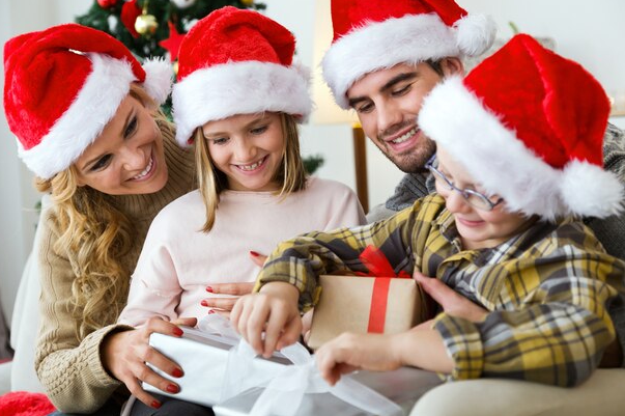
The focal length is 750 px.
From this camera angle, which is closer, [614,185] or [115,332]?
[614,185]

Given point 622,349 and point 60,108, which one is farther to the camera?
point 60,108

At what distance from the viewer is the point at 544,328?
962 millimetres

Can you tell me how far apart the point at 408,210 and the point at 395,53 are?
17.0 inches

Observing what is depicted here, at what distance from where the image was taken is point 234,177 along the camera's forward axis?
66.5 inches

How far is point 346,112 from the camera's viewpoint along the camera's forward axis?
310 cm

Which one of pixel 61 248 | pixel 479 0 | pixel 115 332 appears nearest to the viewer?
pixel 115 332

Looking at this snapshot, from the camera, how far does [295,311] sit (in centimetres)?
115

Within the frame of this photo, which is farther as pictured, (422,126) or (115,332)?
(115,332)

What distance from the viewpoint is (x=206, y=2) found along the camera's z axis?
112 inches

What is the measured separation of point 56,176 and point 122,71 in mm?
294

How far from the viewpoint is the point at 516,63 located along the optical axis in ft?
3.72

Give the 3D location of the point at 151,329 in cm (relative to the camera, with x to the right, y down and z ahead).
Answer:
(-28, 21, 132)

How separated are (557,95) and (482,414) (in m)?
0.46

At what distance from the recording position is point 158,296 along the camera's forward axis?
5.35 feet

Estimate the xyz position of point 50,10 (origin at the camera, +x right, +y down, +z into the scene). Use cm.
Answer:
(-150, -113, 427)

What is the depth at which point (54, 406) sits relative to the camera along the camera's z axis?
1.67m

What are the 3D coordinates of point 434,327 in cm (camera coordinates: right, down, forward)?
(16, 16, 100)

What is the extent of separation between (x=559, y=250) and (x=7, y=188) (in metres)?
3.47

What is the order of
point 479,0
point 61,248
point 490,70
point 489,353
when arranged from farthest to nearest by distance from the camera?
point 479,0 → point 61,248 → point 490,70 → point 489,353

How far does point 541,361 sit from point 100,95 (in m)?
1.13

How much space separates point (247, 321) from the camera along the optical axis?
3.63ft

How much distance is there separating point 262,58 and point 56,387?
0.82 m
